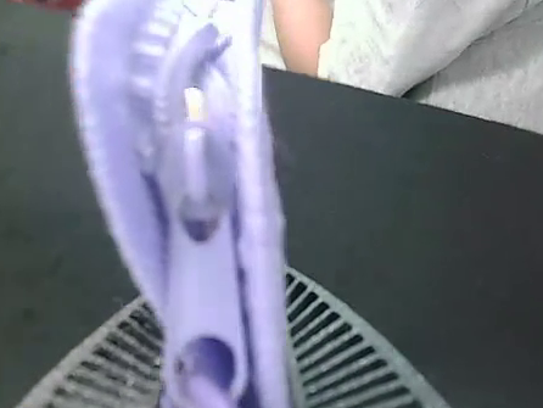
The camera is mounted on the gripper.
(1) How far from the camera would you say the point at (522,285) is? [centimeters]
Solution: 30.6 cm
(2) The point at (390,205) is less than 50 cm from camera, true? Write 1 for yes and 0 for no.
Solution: 1
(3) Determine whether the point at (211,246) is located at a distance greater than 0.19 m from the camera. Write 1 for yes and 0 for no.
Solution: 0
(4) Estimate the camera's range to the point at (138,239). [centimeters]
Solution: 9.3 cm
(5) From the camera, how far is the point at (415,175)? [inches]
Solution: 14.5 in
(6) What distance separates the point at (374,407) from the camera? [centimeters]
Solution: 8.9 cm
